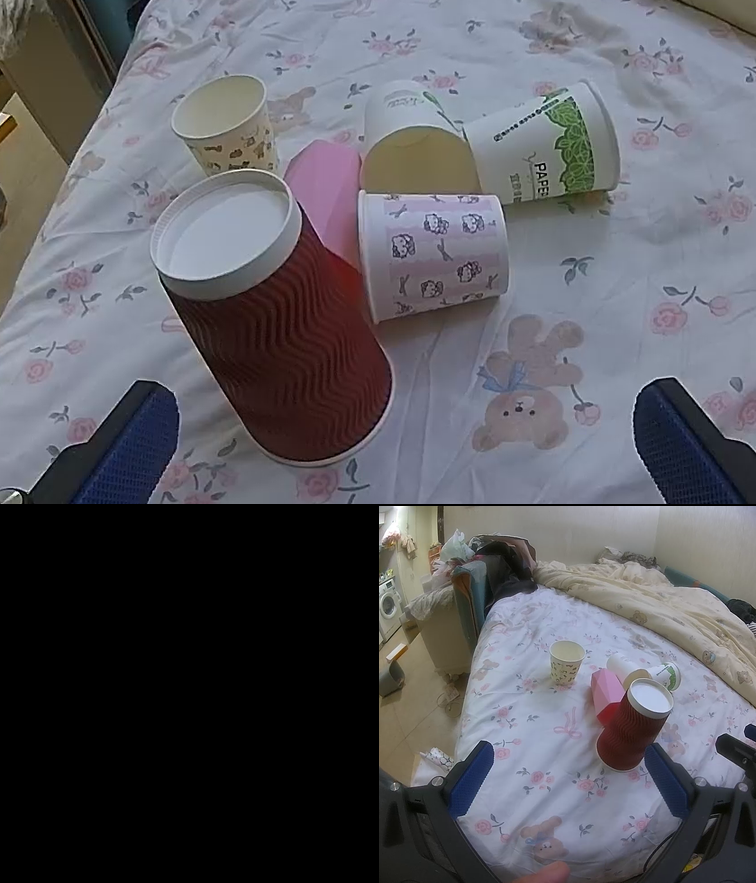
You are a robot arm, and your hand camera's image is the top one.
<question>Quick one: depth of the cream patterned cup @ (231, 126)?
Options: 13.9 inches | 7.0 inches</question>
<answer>13.9 inches</answer>
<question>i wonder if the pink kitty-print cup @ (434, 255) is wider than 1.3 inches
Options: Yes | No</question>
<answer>Yes</answer>
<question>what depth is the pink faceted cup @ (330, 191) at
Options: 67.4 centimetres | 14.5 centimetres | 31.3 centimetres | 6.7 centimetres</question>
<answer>31.3 centimetres</answer>
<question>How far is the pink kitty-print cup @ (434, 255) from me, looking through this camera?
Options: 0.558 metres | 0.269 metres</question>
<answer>0.269 metres</answer>
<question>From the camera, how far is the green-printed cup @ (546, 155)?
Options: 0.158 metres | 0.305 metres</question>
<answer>0.305 metres</answer>
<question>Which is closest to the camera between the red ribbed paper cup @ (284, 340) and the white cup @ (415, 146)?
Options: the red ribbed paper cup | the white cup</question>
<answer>the red ribbed paper cup</answer>
